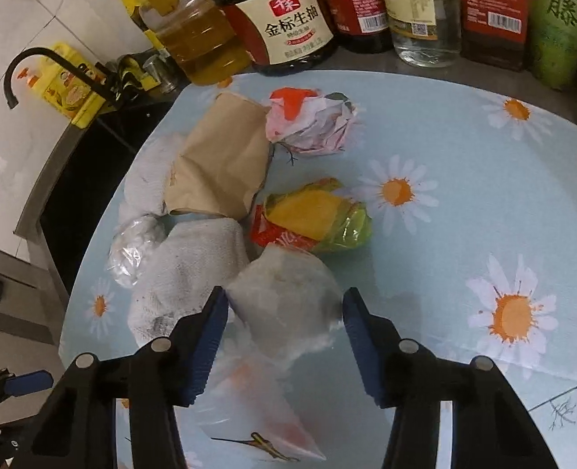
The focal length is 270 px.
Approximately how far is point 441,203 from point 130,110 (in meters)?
0.508

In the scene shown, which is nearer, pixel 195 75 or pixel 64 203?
pixel 195 75

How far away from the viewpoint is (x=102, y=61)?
488 mm

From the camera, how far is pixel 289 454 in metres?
0.099

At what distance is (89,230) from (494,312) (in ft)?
2.635

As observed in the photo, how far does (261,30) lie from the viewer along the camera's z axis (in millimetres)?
191

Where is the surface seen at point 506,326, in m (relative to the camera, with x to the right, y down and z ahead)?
(0.116, 0.050, 0.103)

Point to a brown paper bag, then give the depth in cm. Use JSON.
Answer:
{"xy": [220, 166], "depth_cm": 16.7}

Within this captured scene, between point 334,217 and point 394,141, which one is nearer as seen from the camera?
point 334,217

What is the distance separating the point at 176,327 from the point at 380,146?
164 millimetres

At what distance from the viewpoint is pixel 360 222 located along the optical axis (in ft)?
0.450

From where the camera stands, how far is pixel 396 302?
5.26 inches

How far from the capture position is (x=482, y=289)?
0.116 meters

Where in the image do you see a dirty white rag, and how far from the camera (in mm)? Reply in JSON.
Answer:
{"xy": [189, 276], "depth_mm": 133}

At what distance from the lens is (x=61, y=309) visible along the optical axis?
10.40 inches

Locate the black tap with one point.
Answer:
(9, 78)

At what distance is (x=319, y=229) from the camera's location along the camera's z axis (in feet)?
0.463

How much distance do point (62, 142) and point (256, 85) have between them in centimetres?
62.2

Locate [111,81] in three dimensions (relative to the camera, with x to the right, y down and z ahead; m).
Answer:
(-0.414, -0.359, 0.457)

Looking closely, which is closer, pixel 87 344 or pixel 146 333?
pixel 146 333
